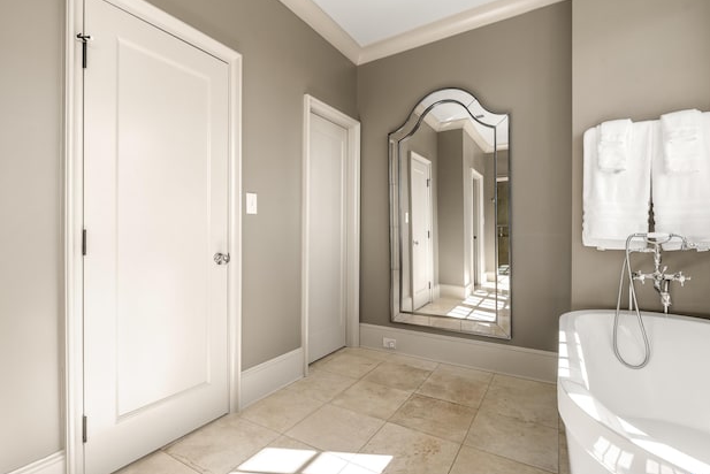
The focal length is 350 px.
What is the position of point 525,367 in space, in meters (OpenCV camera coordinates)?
(1.26, 0.96, 2.57)

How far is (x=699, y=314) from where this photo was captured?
73.7 inches

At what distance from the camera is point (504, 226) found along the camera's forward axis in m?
2.65

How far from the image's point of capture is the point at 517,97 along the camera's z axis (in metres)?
2.60

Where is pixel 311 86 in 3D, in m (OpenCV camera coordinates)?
(-0.34, -1.16, 2.69)

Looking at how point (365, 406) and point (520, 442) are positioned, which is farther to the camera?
point (365, 406)

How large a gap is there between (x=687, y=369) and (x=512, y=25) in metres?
2.42

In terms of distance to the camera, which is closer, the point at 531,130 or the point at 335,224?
the point at 531,130

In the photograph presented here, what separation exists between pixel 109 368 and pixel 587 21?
3.14 metres

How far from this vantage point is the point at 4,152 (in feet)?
4.00

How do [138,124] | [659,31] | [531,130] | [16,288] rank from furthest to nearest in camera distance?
[531,130], [659,31], [138,124], [16,288]

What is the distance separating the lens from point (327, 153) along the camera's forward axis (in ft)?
9.75

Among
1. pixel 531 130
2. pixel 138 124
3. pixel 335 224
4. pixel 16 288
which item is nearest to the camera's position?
pixel 16 288

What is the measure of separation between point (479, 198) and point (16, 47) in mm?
2700

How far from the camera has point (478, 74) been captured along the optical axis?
2.74 meters

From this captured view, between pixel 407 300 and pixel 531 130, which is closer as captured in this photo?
pixel 531 130

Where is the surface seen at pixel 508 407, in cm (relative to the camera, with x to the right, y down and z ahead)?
(94, 105, 213)

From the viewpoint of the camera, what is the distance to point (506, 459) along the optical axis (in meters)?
1.64

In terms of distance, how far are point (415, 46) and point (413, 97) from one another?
1.38 feet

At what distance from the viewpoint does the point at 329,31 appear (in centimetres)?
280

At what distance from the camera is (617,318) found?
178cm

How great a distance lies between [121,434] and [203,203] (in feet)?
3.78

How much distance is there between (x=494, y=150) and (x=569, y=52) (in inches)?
30.4
